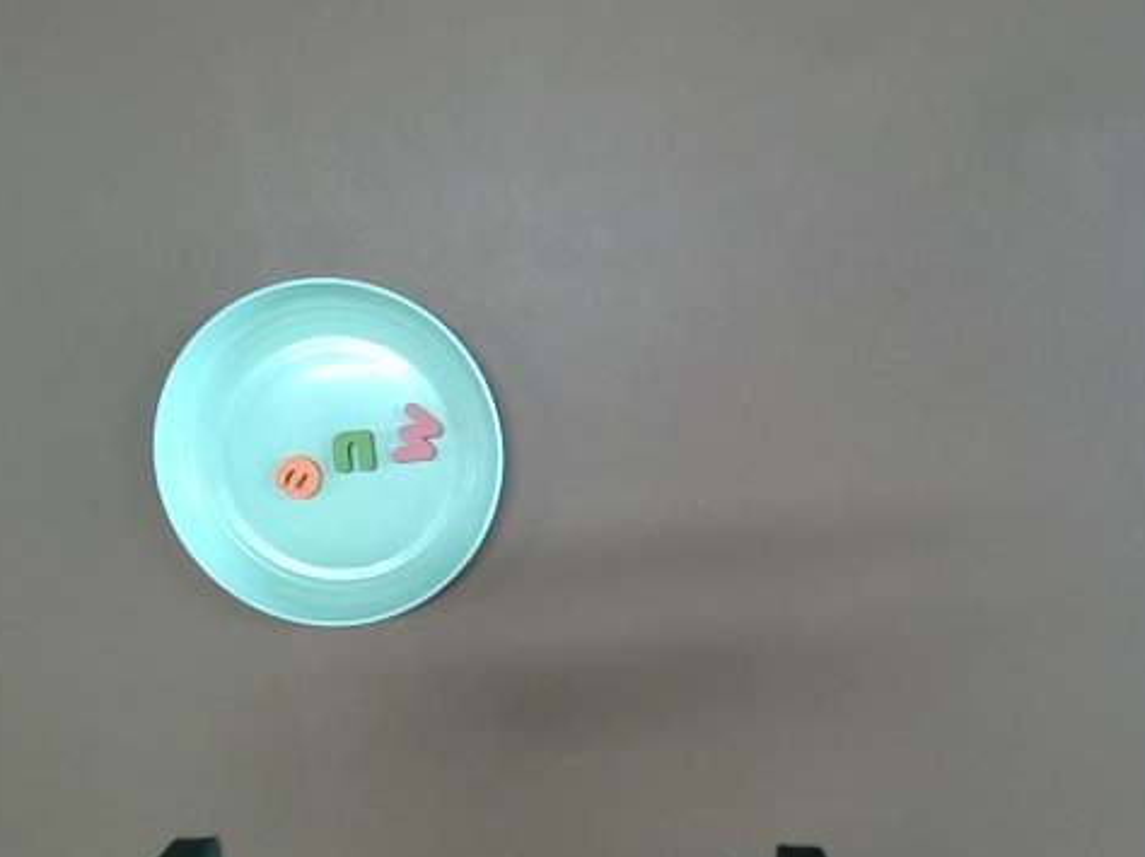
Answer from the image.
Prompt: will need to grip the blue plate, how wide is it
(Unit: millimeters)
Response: 197mm.

